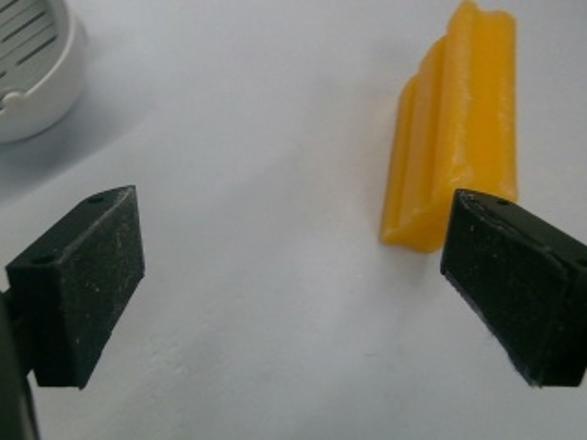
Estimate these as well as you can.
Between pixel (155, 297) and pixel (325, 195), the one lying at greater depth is pixel (325, 195).
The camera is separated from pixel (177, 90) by 0.229 m.
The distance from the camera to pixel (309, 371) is 0.185 m.
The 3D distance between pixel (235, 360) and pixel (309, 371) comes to 0.034 m.
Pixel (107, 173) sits 0.203 m from the camera.
